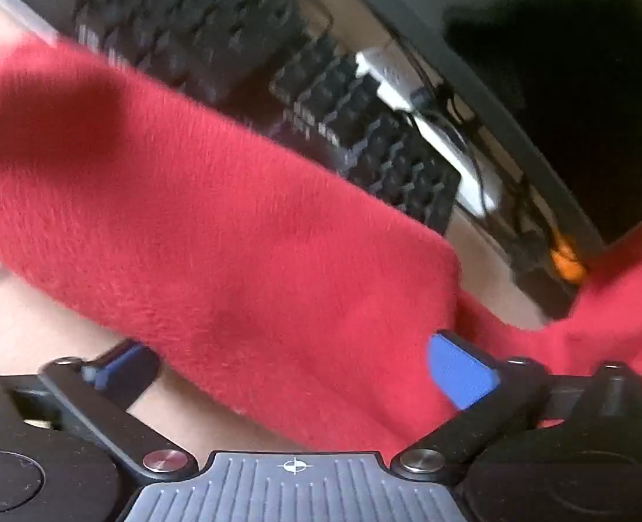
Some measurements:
Of the surface at x=628, y=334 and the surface at x=628, y=42, the one farther from the camera is the surface at x=628, y=334.
The distance between the lens and the surface at x=571, y=323 is 27.7 cm.
In camera coordinates, the surface at x=537, y=283 has a depth of 34.0 cm.
Of the surface at x=636, y=295 and the surface at x=99, y=417, the one farther from the camera is the surface at x=636, y=295.
The range from the camera to the surface at x=221, y=161 is 14.8 cm.
The distance separating the surface at x=571, y=323 and the surface at x=636, y=295 is roughly 5.7 cm.
